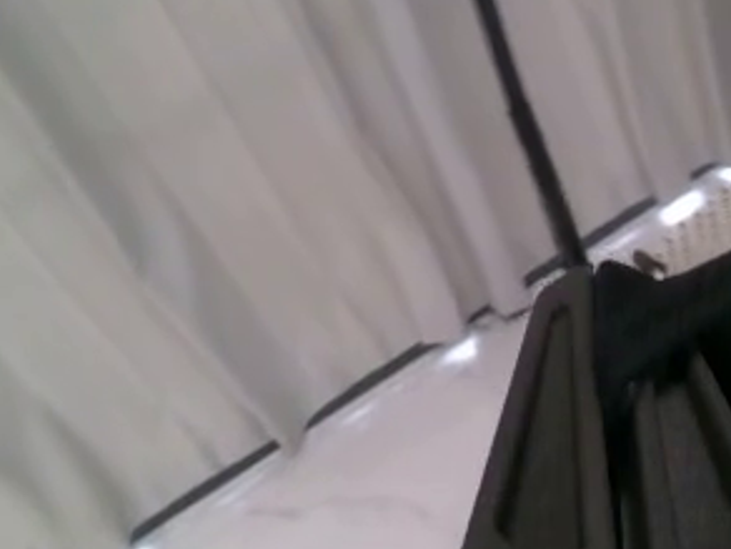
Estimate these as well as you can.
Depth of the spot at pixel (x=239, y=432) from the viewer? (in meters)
1.733 meters.

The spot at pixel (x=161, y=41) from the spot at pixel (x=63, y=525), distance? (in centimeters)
90.7 centimeters.

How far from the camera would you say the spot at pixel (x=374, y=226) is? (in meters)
1.700 meters.

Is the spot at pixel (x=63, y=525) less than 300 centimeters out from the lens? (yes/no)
Yes.

